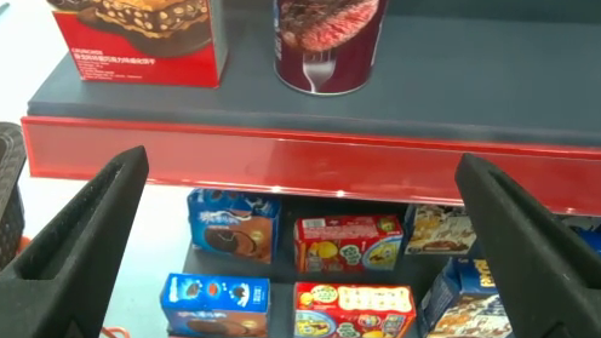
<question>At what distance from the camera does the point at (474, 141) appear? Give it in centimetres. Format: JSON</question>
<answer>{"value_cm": 23.5}</answer>
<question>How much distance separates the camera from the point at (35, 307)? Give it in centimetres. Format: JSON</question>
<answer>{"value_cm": 6.8}</answer>
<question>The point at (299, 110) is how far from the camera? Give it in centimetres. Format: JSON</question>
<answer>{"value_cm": 23.6}</answer>
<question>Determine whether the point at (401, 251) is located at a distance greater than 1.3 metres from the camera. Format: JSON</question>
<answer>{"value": false}</answer>
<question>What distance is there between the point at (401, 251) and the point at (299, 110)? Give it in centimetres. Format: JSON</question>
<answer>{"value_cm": 41.9}</answer>
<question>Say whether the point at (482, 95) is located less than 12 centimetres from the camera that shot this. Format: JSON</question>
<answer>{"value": false}</answer>
